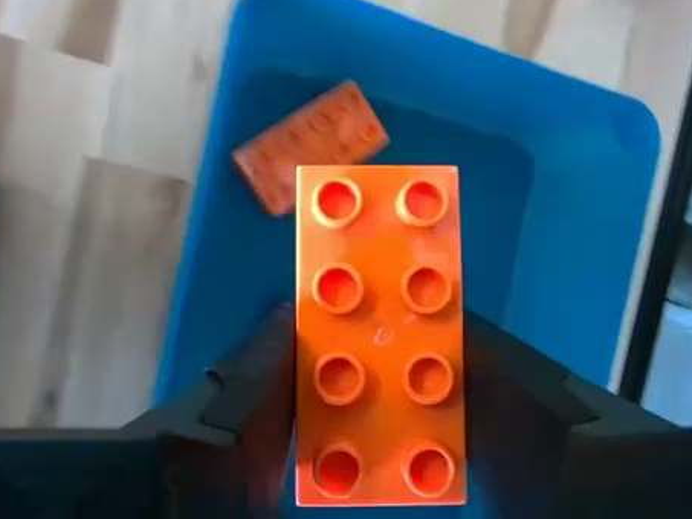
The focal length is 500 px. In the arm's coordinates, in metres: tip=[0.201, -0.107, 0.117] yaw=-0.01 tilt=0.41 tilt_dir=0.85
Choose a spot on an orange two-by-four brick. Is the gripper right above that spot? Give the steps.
Orange two-by-four brick: pixel (382, 336)
Spot straight below the gripper: (375, 335)
Error right in the picture ≈ -0.005 m
Error up in the picture ≈ 0.004 m
Picture right, in the arm's axes = (cos(yaw), sin(yaw)) = (cos(-0.01), sin(-0.01)) = (1.000, -0.010)
Picture up, in the arm's axes = (-sin(yaw), cos(yaw)) = (0.010, 1.000)
Move = error right * picture right + error up * picture up = -0.005 * (1.000, -0.010) + 0.004 * (0.010, 1.000) = (-0.005, 0.004) m
Goal = tip + move = (0.201, -0.107) + (-0.005, 0.004) = (0.196, -0.103) m
Length of the move = sqrt((-0.005)^2 + 0.004^2) = 0.006 m
Lined up (within 0.02 m)? 0.006 < 0.02, so yes
